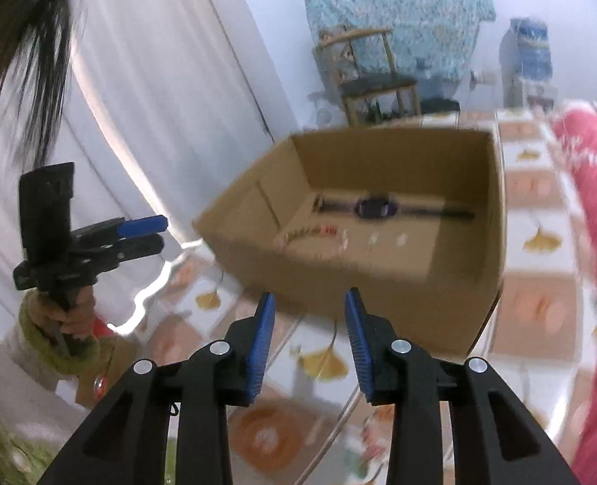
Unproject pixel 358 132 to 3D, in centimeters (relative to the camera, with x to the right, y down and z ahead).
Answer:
(7.9, -14.6, 31.8)

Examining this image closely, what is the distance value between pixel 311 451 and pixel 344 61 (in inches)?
75.12

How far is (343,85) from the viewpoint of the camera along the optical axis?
1.284 meters

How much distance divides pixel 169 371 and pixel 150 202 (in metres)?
1.385

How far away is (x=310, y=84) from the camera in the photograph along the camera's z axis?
163.7 cm

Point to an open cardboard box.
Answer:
(492, 217)

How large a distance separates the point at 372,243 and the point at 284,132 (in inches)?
63.76

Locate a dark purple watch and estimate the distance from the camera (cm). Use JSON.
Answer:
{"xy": [375, 206], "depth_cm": 33.7}

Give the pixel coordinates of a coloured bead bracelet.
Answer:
(310,232)

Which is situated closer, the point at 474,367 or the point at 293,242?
the point at 474,367

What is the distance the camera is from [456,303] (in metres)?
0.127

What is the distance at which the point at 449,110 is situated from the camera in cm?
113.5

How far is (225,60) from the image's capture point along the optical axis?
1342mm

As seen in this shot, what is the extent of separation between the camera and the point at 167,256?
135.2 cm

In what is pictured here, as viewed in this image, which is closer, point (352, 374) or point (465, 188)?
point (352, 374)

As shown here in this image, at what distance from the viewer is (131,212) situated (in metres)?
1.136

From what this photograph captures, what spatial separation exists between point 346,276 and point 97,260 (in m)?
0.193

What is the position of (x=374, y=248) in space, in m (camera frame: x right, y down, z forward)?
(0.091, 0.007, 0.306)

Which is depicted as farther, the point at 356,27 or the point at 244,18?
the point at 356,27

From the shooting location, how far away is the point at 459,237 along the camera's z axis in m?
0.265
